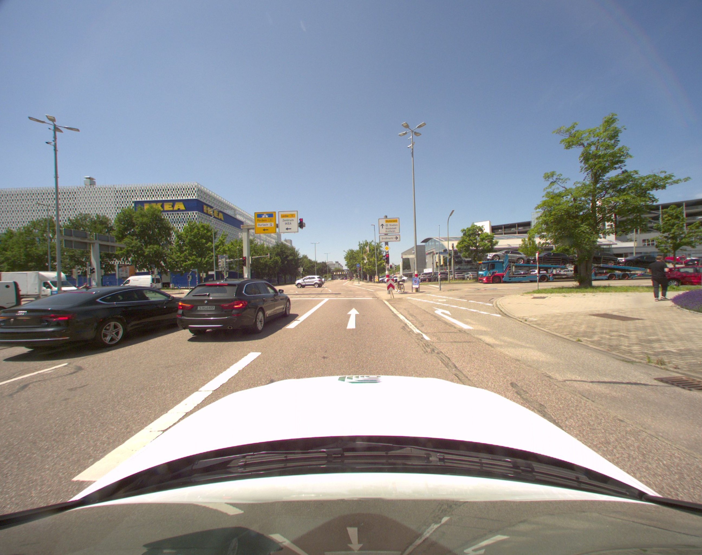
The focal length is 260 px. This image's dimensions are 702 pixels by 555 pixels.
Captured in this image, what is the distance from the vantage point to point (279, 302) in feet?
29.4

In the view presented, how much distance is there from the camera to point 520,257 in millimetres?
31843

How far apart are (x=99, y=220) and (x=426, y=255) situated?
271 ft

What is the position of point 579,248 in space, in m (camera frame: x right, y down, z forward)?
(15.69, -1.90, 18.44)

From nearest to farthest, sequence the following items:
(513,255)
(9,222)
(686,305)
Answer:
(686,305) < (513,255) < (9,222)

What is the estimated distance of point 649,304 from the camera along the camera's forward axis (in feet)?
33.8

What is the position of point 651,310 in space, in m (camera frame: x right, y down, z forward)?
(10.06, 1.16, 8.94)

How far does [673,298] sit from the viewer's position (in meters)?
9.52

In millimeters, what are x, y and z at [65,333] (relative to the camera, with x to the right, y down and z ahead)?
(-5859, 1143, 5295)

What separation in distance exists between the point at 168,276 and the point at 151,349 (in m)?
74.0

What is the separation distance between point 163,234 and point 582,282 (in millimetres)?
73827

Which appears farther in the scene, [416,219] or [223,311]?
[416,219]

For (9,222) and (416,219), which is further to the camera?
(9,222)

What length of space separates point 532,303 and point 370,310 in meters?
8.00

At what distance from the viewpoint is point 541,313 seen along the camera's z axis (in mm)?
9840

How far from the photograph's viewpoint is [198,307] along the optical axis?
6167 mm

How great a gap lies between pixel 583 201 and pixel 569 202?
328cm

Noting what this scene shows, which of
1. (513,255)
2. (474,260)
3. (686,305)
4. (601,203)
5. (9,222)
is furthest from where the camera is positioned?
(9,222)

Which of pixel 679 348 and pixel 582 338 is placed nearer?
pixel 679 348

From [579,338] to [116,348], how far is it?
10790 mm

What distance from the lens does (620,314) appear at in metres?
8.56

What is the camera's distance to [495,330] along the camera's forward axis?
746cm

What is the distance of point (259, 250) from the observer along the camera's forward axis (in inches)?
2772
